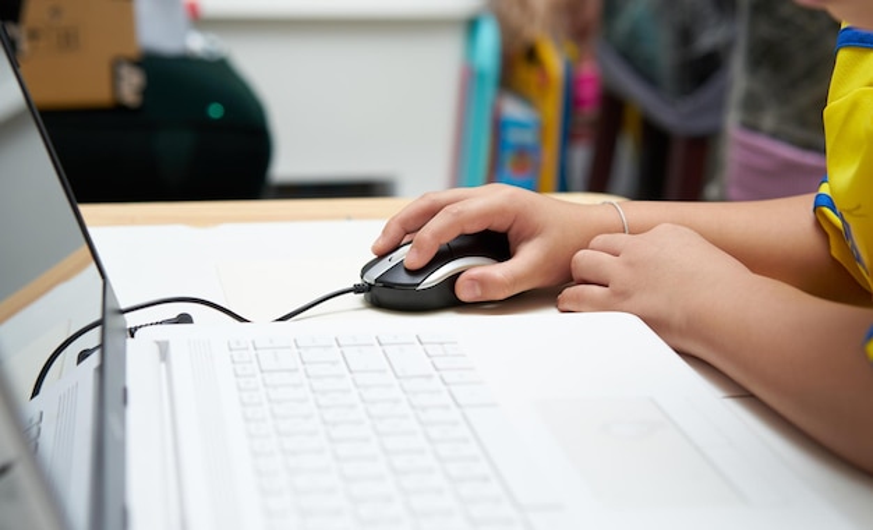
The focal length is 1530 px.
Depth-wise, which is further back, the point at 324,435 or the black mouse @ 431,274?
The black mouse @ 431,274.
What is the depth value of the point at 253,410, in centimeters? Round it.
~73 centimeters.
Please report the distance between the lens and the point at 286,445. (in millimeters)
~709 millimeters.
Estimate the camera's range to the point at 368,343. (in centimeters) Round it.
~80 centimeters.
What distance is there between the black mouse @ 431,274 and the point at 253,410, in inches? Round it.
~8 inches.
